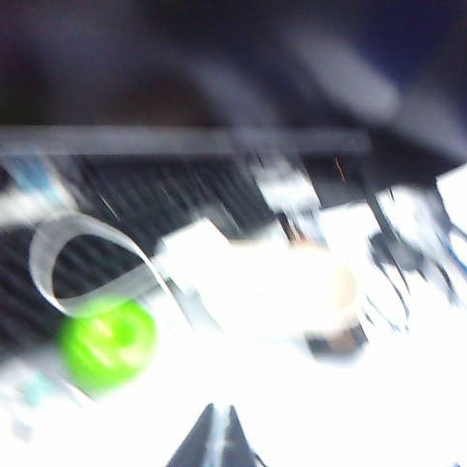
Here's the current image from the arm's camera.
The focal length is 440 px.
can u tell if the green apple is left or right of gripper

left

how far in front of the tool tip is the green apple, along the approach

approximately 217 millimeters

